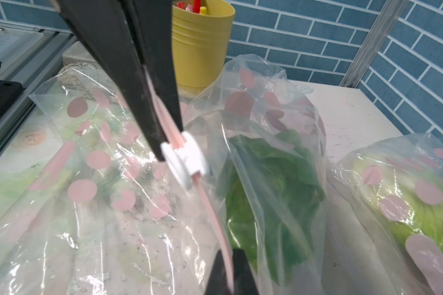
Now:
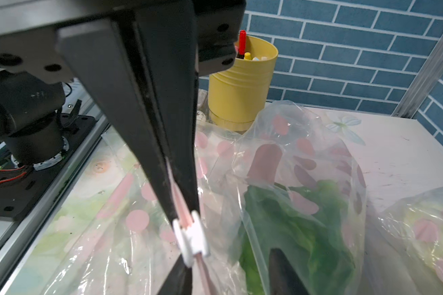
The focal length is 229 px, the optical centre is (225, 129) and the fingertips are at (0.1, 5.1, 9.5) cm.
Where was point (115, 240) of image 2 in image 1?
[55, 215]
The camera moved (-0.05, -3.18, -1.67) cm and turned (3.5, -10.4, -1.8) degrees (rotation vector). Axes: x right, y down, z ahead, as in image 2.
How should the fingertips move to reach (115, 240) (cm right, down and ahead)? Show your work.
In image 1: (55, 215)
Lens distortion: small, but non-square pixels can throw off triangulation
Depth by eye ≈ 28.0 cm
Right of the camera ≈ -13.5 cm
Down from the camera ≈ 12.7 cm
From the fingertips = (right, down, depth) - fingertips = (-13.5, 12.7, 28.0) - (0.1, 5.1, 9.5) = (-13.6, 7.6, 18.5) cm
If I closed now, would that point be between the fingertips? no
